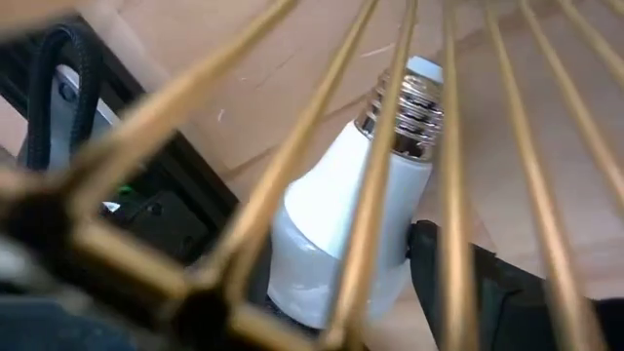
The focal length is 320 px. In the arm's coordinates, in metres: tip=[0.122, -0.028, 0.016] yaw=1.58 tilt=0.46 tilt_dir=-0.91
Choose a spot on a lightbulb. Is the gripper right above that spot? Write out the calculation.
Lightbulb: at (315, 213)
Spot straight below the gripper: (343, 233)
Error right in the picture ≈ -0.007 m
Error up in the picture ≈ 0.015 m
Picture right, in the arm's axes = (cos(yaw), sin(yaw)) = (cos(1.58), sin(1.58)) = (-0.009, 1.000)
Picture up, in the arm's axes = (-sin(yaw), cos(yaw)) = (-1.000, -0.009)
Move = error right × picture right + error up × picture up = -0.007 × (-0.009, 1.000) + 0.015 × (-1.000, -0.009) = (-0.015, -0.007) m
Target = tip + move = (0.122, -0.028) + (-0.015, -0.007) = (0.107, -0.035) m
Length of the move = √((-0.015)² + (-0.007)²) = 0.017 m
Lined up (within 0.02 m)? 0.017 < 0.02, so yes
